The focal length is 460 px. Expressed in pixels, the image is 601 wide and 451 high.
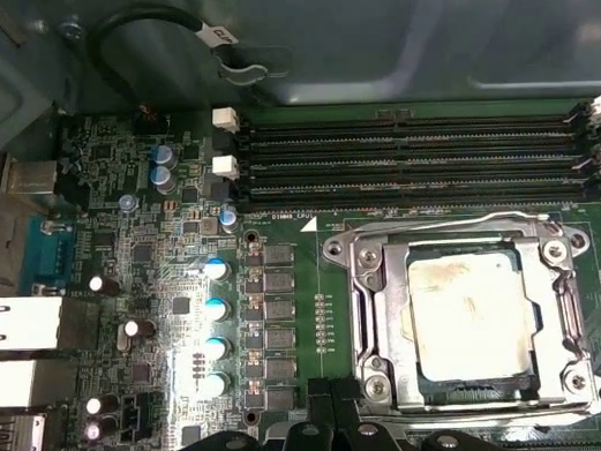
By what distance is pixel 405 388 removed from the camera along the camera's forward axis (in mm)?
160

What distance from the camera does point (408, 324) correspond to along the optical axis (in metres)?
0.165

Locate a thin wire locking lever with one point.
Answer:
(498, 215)

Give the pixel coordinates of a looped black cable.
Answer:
[150, 12]

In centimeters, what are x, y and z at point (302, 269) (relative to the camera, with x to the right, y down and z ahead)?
(0.1, 1.7, 17.8)

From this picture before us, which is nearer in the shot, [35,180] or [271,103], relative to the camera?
[35,180]

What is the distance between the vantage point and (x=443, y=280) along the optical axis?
16.7 centimetres

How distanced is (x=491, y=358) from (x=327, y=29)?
0.128m

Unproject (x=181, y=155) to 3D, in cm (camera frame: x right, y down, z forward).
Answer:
(-5.0, -3.0, 19.2)

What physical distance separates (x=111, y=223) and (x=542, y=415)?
17.8 cm

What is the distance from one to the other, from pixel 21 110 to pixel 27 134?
1.61 inches

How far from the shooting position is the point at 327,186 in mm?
185

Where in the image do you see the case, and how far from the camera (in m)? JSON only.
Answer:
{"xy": [397, 23], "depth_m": 0.154}

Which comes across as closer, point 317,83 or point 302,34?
point 302,34

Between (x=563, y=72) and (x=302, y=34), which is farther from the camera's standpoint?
(x=563, y=72)

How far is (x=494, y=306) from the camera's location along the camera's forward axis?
16.4cm

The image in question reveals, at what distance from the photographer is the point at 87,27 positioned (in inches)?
5.76

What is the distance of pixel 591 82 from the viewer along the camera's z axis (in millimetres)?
187

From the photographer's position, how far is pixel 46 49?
14.0 cm

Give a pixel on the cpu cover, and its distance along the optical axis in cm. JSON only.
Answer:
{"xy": [380, 312], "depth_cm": 16.7}

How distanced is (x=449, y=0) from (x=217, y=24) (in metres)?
0.076
